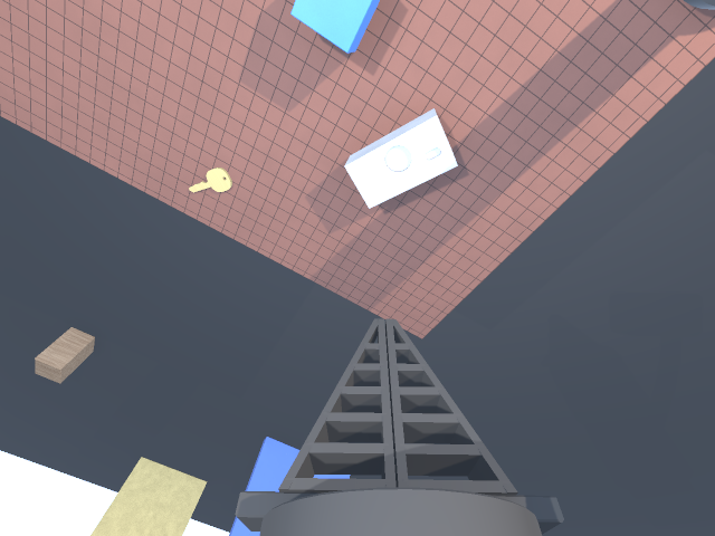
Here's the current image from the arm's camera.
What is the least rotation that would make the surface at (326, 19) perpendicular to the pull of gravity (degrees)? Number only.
0
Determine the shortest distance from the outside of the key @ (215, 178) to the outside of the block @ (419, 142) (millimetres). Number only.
143
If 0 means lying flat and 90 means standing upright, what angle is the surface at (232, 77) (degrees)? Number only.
0
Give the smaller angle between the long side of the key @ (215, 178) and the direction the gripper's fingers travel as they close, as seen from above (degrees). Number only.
18
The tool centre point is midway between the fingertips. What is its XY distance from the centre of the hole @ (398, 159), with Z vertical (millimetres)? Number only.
11
